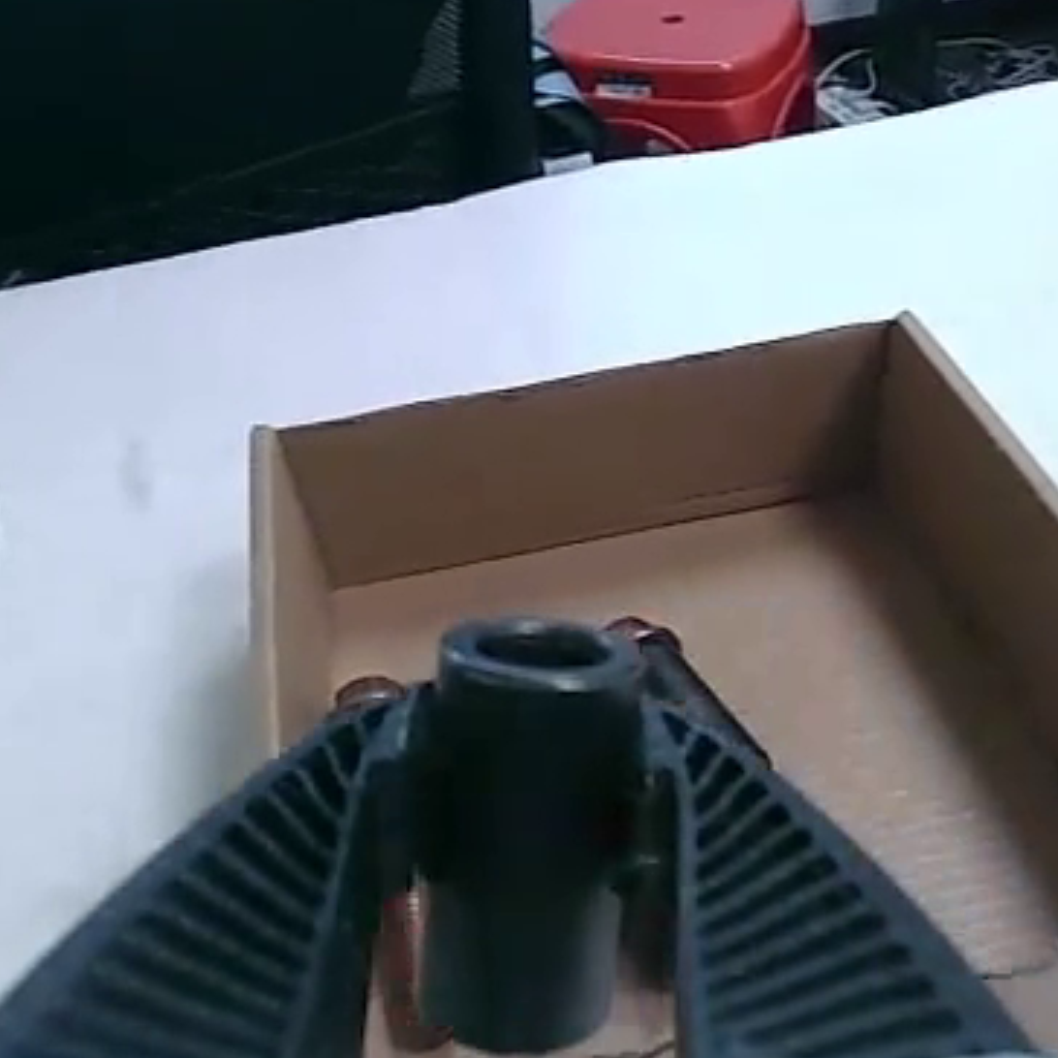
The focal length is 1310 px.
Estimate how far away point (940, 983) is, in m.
0.090
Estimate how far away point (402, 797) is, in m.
0.121
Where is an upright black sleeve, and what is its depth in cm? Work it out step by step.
Location: (524, 821)
Edge pixels: (418, 830), (641, 844)
Span in the image = sqrt((641 - 418)**2 + (844 - 830)**2) = 223 px
Physical span ~ 2.2 cm
Depth = focal length * physical span / span in the image = 1310 * 2.2 / 223 = 12.9 cm
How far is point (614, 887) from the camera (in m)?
0.129
